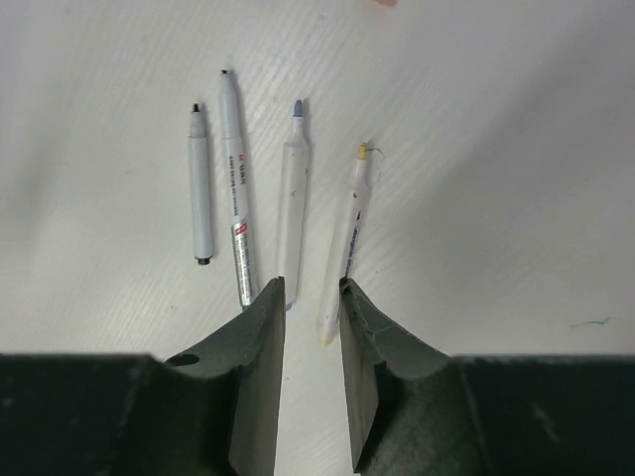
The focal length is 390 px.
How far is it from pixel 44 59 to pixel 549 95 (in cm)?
24.6

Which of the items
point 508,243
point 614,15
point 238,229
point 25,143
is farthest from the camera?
point 25,143

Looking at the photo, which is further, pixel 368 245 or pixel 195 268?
pixel 195 268

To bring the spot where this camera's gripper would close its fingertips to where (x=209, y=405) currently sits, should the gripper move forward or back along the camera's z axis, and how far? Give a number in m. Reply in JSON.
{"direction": "back", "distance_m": 0.101}

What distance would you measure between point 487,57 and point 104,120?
192mm

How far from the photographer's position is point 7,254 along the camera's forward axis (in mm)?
264

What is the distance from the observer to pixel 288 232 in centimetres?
19.9

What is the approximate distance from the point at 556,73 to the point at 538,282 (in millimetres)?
93

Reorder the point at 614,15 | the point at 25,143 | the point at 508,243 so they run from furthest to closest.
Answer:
the point at 25,143 > the point at 508,243 > the point at 614,15

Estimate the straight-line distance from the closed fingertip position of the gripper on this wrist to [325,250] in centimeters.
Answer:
5.8

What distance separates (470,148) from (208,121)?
0.13m

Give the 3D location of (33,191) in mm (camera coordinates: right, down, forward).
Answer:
(-177, -29, 238)

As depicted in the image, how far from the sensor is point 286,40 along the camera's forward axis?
0.17 m

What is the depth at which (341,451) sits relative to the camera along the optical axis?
25.0 cm

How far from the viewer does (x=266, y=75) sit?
17.9 centimetres

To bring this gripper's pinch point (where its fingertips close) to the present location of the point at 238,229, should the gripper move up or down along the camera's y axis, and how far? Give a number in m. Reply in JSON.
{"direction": "up", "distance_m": 0.022}

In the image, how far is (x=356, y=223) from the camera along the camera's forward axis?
19.5 cm

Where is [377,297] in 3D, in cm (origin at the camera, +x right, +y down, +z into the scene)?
(3.2, 3.2, 20.9)

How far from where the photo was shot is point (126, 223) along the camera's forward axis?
0.755ft

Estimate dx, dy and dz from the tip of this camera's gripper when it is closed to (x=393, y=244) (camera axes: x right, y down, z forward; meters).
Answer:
(0.040, -0.014, 0.046)

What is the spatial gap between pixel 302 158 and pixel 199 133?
54 mm

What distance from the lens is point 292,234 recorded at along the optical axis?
0.20 metres

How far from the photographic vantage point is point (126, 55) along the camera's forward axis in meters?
0.19

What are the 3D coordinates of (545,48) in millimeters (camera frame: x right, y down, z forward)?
(90, -75, 151)

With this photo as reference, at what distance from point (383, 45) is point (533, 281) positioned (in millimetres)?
130

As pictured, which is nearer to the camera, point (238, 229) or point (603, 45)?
point (603, 45)

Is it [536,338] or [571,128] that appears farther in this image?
[536,338]
